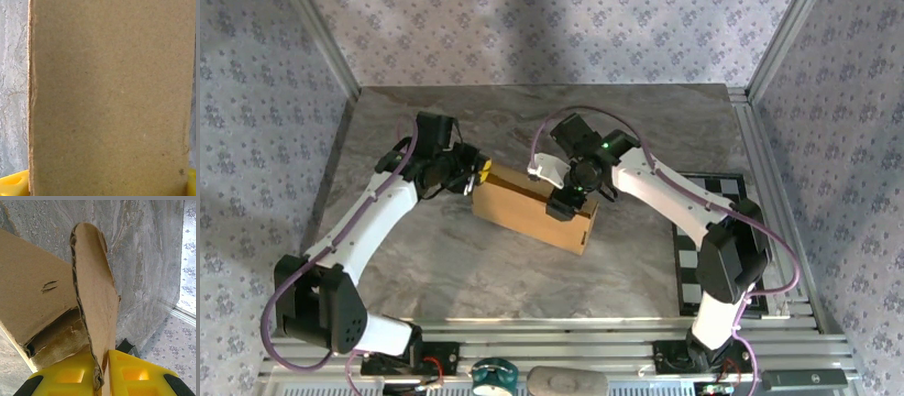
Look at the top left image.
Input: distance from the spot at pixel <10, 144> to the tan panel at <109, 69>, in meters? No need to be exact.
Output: ~0.21m
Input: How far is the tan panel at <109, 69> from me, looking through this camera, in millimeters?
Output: ~68mm
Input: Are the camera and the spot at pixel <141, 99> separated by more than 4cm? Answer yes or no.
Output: yes
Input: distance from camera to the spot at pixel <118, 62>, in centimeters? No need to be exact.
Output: ~7cm
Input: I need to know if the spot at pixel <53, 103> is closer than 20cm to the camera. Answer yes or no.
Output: yes
